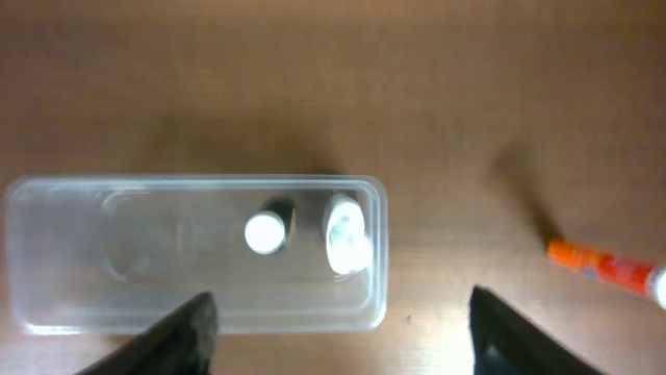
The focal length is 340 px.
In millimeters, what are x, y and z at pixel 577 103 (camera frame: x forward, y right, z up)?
(396, 292, 98)

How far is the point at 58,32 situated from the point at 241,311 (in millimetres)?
385

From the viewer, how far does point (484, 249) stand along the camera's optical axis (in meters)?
0.40

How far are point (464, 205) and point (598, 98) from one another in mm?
205

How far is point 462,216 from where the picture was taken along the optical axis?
396 mm

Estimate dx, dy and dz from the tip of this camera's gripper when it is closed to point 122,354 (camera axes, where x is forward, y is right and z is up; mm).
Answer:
(-35, -37, 5)

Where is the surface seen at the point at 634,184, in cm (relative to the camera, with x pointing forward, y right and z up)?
(39.9, 36.3, 0.2)

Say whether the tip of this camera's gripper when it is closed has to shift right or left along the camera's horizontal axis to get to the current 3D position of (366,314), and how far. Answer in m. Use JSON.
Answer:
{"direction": "right", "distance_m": 0.034}

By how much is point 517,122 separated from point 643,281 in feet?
0.65

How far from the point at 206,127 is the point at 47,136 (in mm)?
185

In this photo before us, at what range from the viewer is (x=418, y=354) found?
0.40 m

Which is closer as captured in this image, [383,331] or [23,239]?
[23,239]

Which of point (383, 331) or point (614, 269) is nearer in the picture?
point (614, 269)

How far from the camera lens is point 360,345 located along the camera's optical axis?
399 mm

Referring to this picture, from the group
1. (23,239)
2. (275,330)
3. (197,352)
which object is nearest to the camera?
(197,352)

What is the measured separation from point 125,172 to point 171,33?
0.17 metres

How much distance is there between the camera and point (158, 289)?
0.39 m

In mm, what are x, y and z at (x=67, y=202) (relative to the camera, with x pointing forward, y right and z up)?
(328, -258, -16)

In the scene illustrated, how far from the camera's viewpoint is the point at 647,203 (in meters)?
0.40

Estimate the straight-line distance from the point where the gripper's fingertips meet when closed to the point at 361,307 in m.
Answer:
0.23

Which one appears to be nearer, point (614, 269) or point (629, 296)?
point (614, 269)

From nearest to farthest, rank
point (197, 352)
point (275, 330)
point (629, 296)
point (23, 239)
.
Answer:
point (197, 352) < point (23, 239) < point (275, 330) < point (629, 296)

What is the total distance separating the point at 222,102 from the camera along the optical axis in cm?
38.9

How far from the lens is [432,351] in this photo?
1.313ft

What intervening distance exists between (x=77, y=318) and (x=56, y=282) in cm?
4.2

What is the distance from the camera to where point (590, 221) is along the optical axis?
1.309 ft

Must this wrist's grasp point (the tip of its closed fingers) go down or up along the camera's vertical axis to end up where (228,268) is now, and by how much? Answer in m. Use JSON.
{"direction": "down", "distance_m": 0.061}
